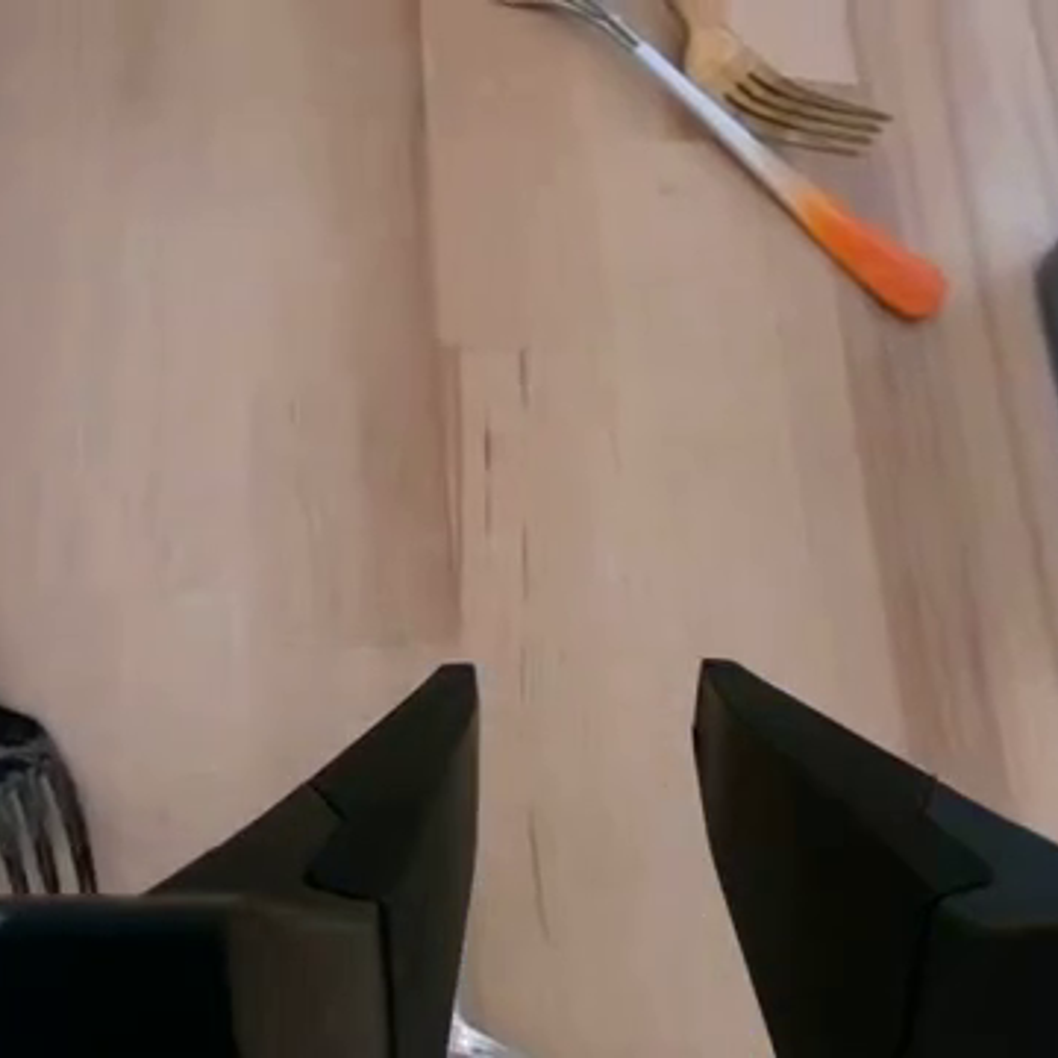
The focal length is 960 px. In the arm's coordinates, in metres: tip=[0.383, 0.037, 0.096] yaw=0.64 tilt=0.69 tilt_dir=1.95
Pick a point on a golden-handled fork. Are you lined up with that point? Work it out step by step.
Golden-handled fork: at (792, 113)
Where the gripper would land, going straight down: (453, 761)
Error right in the picture ≈ 0.094 m
Error up in the picture ≈ 0.185 m
Picture right, in the arm's axes = (cos(yaw), sin(yaw)) = (cos(0.64), sin(0.64)) = (0.802, 0.597)
Picture up, in the arm's axes = (-sin(yaw), cos(yaw)) = (-0.597, 0.802)
Move = error right × picture right + error up × picture up = 0.094 × (0.802, 0.597) + 0.185 × (-0.597, 0.802) = (-0.035, 0.204) m
New position = tip + move = (0.383, 0.037) + (-0.035, 0.204) = (0.348, 0.241) m
Distance to move = √((-0.035)² + 0.204²) = 0.207 m
Lined up (within 0.02 m)? 0.207 ≥ 0.02, so no
